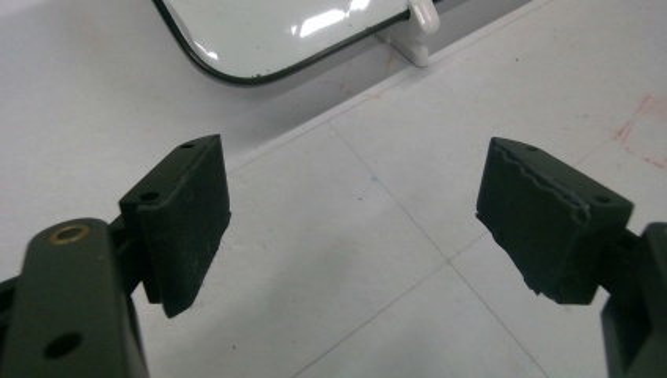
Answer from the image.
Compared with point column 367, row 109, is point column 139, row 219 closer to the camera?

yes

How far back from the lens is point column 246, row 244?

144 mm

What distance is point column 277, row 161 from the camera at?

166 mm

Which of these two is further from the camera: point column 634, row 219, point column 493, row 87?

point column 493, row 87

Quick check: how far is point column 246, row 244 from point column 634, row 219?

169 mm

In this picture, how far from the camera is point column 176, row 24?

137 mm

Tell me the distance between point column 493, row 87 and point column 139, row 219.

185 mm

